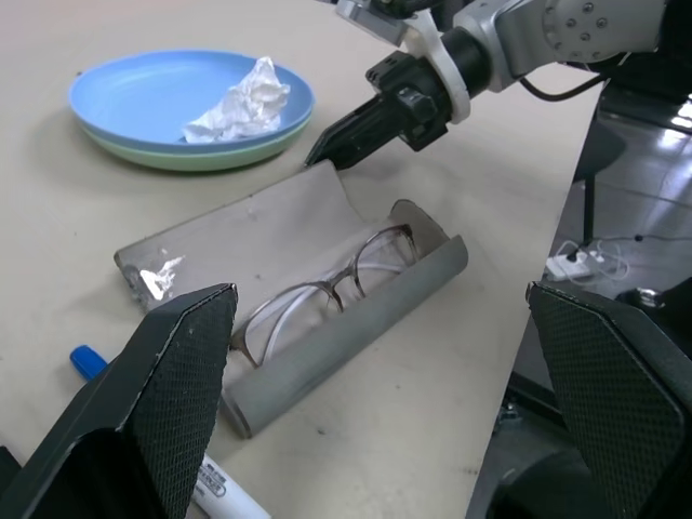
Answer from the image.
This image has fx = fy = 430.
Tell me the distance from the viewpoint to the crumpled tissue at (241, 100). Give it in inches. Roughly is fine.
12 inches.
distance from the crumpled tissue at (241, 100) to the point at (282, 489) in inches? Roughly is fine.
10 inches.
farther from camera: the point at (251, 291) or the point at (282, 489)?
The point at (251, 291).
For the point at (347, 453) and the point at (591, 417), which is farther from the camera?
The point at (347, 453).
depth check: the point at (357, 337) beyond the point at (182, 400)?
Yes.
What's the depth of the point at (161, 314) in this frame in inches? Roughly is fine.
3 inches.
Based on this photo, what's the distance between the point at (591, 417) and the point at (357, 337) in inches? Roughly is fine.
6 inches.
